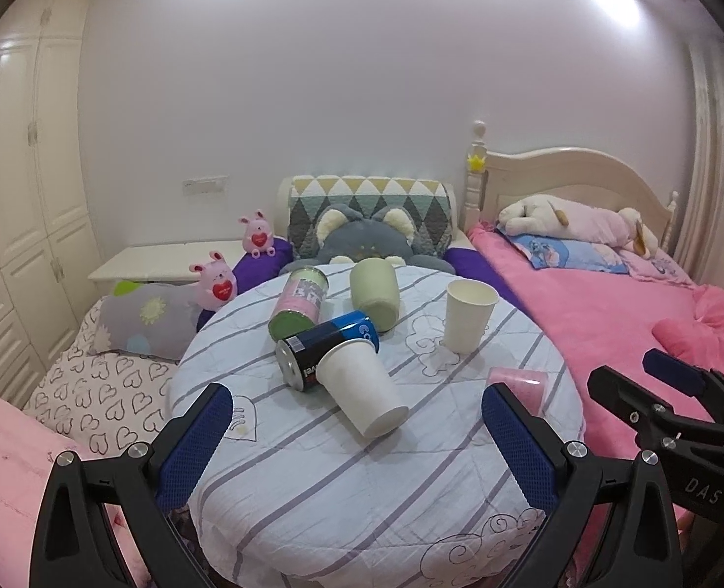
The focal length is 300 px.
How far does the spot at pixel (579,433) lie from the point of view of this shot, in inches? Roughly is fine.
10 in.
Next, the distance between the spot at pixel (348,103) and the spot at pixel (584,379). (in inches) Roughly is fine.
Somewhere around 50 in.
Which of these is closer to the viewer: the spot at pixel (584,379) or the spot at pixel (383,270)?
The spot at pixel (383,270) is closest.
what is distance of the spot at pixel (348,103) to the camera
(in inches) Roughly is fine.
43 in, roughly.
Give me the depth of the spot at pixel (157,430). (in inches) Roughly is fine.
It's 26 in away.
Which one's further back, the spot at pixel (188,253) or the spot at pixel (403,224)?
the spot at pixel (188,253)
